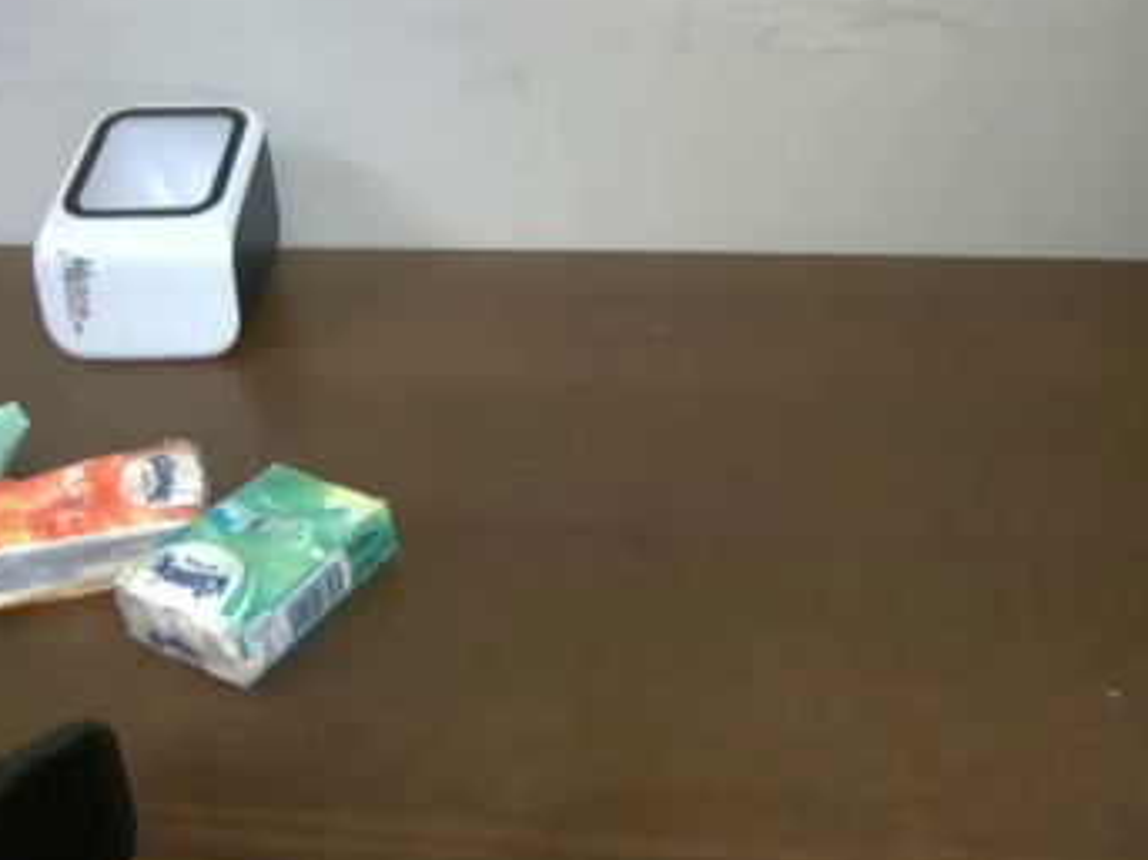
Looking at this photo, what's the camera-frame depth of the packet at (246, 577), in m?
The depth is 0.332 metres.
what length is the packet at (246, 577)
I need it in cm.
Around 7.3 centimetres long.
